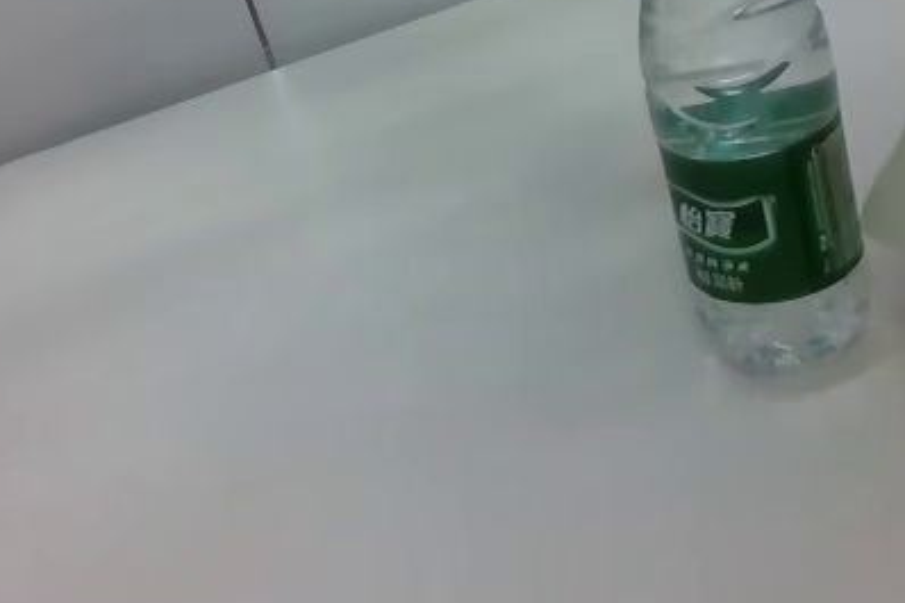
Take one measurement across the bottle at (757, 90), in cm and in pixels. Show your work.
Physical size ≈ 5.8 cm
Endpoints: (652, 109), (835, 77)
Size in the image = √((835 - 652)² + (109 - 77)²) = 186 px
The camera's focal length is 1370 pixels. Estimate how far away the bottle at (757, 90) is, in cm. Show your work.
Distance = focal length · physical size / size in the image = 1370 · 5.8 / 186 = 42.7 cm
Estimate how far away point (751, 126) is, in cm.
42.0
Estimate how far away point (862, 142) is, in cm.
60.2
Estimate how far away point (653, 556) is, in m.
0.41
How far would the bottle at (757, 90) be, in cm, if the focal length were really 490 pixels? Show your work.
Distance = focal length · physical size / size in the image = 490 · 5.8 / 186 = 15.3 cm
